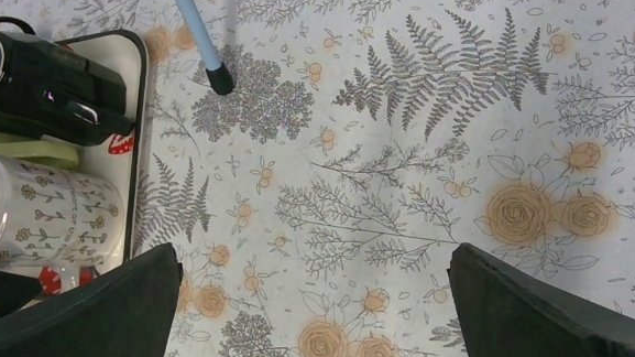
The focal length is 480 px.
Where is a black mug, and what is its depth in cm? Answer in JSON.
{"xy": [44, 90], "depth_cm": 38.9}
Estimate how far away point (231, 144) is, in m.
0.417
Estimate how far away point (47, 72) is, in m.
0.391
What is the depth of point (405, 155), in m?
0.357
